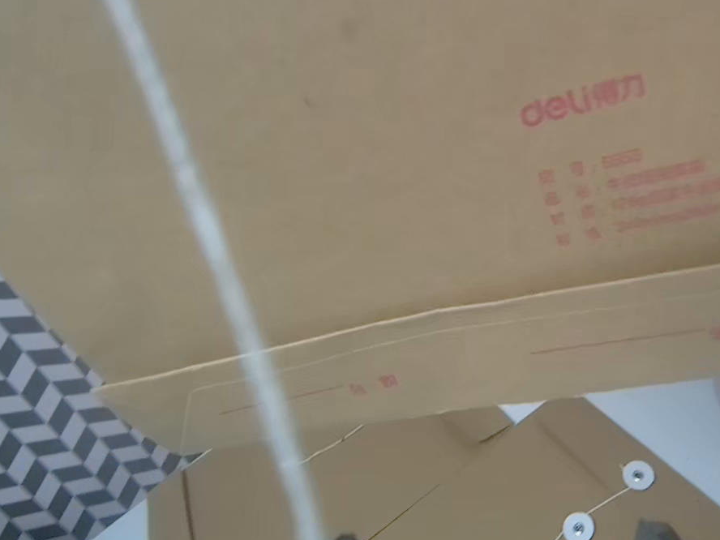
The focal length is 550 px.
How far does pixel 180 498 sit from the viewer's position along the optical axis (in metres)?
0.617

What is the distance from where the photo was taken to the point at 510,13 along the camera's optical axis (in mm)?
108

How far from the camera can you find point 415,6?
0.372 ft

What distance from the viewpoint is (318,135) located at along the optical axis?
0.140m

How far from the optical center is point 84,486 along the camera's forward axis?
670 mm

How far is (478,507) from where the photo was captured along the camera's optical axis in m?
0.449

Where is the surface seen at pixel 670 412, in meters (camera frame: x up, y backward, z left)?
(-0.116, -0.436, -0.272)

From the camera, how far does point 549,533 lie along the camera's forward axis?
406mm

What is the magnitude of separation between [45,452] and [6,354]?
11.0cm

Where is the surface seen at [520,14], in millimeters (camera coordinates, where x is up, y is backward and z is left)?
(50, -107, -34)

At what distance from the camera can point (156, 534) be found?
1.936 ft

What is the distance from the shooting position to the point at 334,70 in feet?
0.421

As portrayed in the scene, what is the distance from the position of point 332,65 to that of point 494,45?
3.8 centimetres

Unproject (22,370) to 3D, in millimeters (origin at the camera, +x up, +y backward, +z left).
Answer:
(-89, -611, 320)

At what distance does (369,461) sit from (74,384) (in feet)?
1.053
